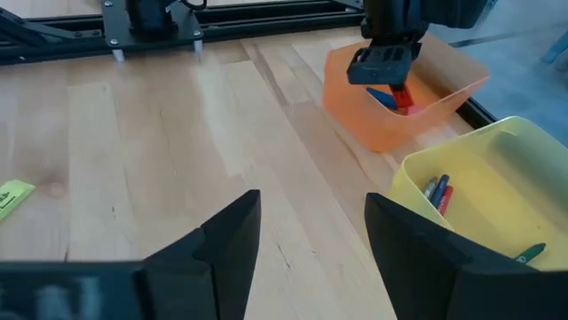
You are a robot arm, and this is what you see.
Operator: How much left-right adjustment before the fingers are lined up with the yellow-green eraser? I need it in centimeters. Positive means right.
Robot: -24.6
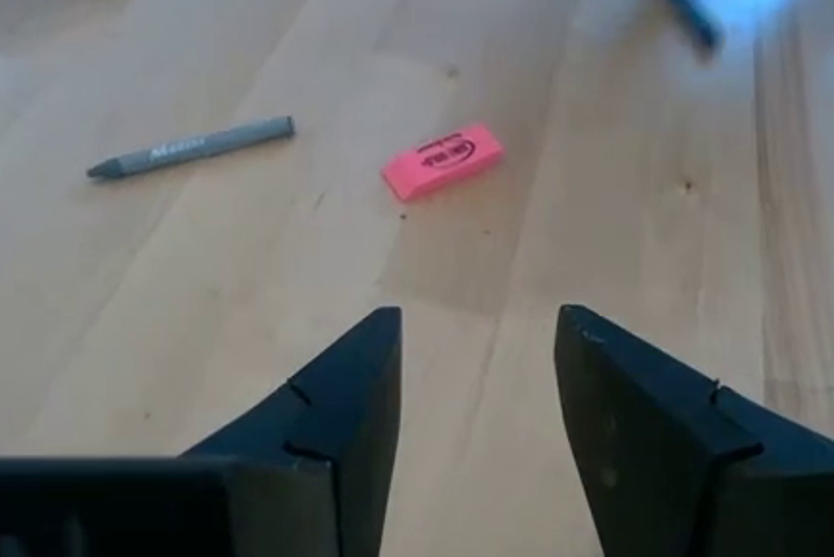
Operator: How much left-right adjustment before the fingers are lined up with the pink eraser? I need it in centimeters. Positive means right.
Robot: -0.5
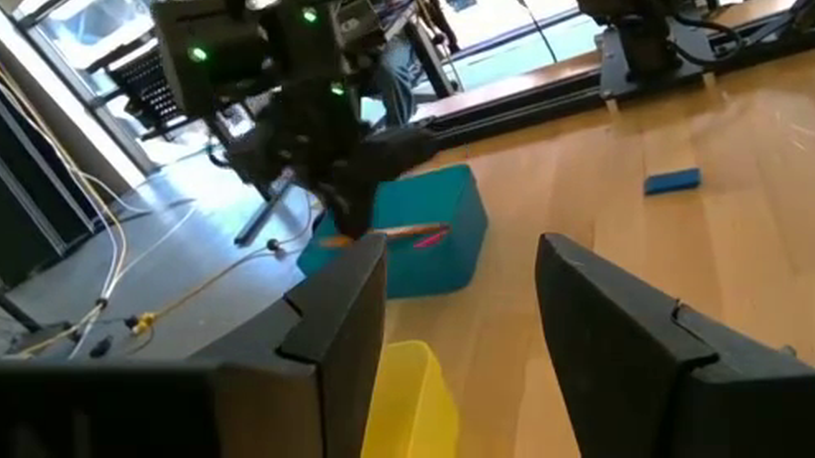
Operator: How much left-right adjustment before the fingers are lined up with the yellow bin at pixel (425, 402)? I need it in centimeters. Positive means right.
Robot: -0.6
